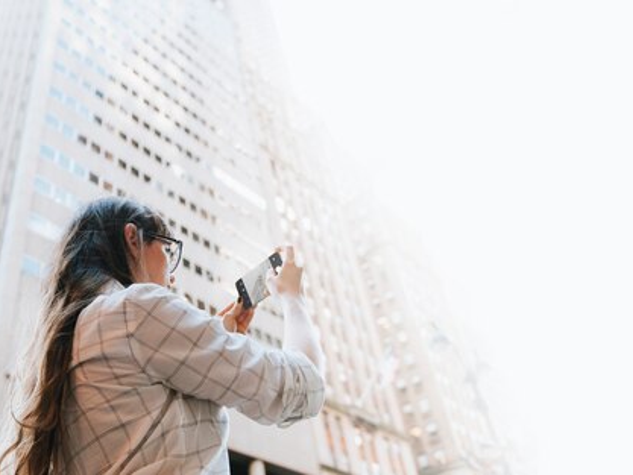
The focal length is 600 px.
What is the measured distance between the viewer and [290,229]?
5833cm

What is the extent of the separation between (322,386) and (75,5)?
49.3 m

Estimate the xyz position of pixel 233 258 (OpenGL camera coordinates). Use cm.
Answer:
(-550, -140, -3928)

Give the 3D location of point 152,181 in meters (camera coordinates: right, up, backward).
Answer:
(-10.21, 3.49, -37.22)

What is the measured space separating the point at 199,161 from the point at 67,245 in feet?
140

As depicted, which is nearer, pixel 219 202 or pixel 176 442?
pixel 176 442

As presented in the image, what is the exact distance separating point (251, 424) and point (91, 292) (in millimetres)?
28598

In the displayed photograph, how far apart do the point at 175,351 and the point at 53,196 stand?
30714 millimetres

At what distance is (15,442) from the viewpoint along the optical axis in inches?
75.1

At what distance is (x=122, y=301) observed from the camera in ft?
6.10

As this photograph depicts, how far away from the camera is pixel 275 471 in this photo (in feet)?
99.0

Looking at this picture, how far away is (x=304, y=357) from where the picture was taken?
201cm

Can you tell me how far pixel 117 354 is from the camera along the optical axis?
1813mm

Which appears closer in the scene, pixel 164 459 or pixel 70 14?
pixel 164 459

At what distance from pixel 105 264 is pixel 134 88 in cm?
4398

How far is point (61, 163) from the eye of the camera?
31.6m

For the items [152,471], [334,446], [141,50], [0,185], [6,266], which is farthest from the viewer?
[141,50]

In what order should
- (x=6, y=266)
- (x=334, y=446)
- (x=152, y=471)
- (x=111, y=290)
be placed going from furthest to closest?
(x=334, y=446) > (x=6, y=266) > (x=111, y=290) > (x=152, y=471)

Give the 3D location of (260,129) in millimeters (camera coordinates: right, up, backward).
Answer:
(-6560, 12542, -69606)

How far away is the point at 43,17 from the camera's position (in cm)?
4109

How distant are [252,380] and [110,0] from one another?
54.4 m

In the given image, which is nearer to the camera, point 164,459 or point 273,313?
point 164,459

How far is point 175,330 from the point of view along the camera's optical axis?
182 centimetres
